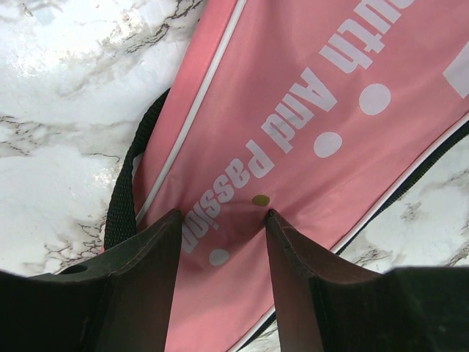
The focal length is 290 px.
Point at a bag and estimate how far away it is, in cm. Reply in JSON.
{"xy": [305, 108], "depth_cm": 12.5}
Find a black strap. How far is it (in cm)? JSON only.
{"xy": [121, 224], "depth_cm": 14.3}
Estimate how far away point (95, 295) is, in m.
0.06
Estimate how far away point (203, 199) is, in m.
0.14
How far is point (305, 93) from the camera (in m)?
0.12
